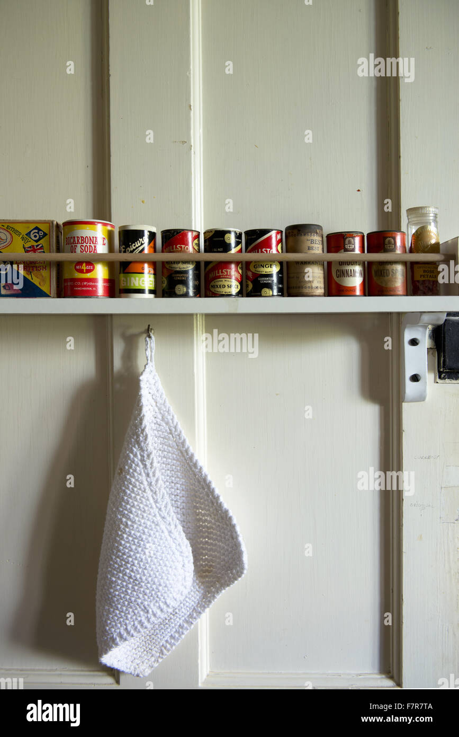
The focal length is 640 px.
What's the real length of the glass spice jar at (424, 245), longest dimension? It measures roughly 109 millimeters.
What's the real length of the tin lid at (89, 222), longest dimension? It measures roughly 62 millimeters.
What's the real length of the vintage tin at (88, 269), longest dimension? It measures roughly 92 millimeters.
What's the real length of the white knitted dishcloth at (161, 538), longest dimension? It measures roughly 428 millimeters.
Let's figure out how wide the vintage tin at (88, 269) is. The vintage tin at (88, 269): about 58 millimeters.
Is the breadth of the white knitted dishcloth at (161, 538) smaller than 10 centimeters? No
